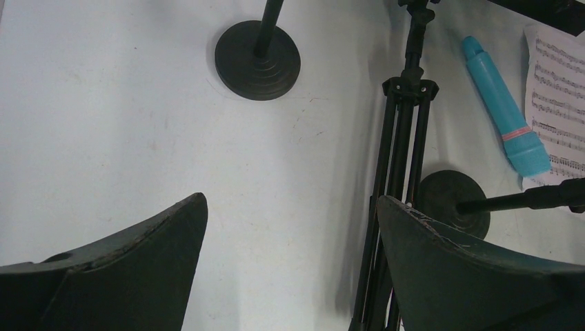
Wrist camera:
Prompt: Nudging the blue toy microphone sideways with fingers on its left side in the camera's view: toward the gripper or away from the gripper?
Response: away from the gripper

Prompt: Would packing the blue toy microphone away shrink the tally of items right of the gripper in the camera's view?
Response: yes

